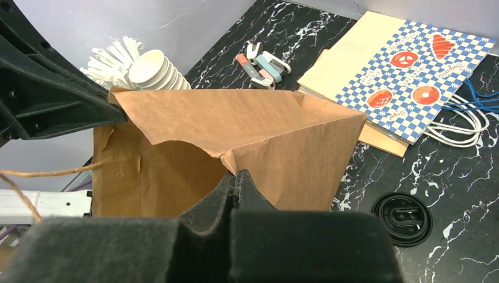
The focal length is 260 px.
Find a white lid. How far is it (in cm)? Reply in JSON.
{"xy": [146, 66], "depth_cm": 53.2}
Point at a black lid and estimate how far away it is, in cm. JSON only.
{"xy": [402, 212], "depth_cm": 41.8}
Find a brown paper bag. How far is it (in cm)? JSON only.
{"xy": [200, 132], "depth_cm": 21.5}
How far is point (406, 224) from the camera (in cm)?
40.6
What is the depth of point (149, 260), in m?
0.029
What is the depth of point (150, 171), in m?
0.246
